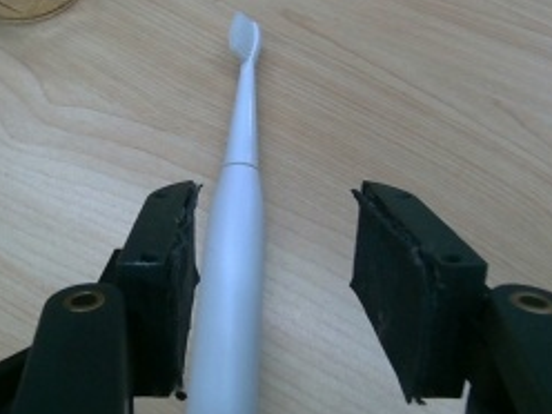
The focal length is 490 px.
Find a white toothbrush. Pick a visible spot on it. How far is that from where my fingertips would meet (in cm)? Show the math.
Where the fingertips would meet: at (273, 217), depth: about 11.2 cm
White toothbrush: at (232, 245), depth: about 19.0 cm
Ahead = object depth - fingertip depth = 19.0 - 11.2 = 7.8 cm
Right of the fingertips: about -1.0 cm
Down from the fingertips: about 1.6 cm
Distance = sqrt(ahead^2 + right^2 + down^2) = sqrt(7.8^2 + (-1.0)^2 + 1.6^2) = 8.0 cm
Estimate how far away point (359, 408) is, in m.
0.180
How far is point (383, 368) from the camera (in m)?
0.186
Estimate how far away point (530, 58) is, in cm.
24.4
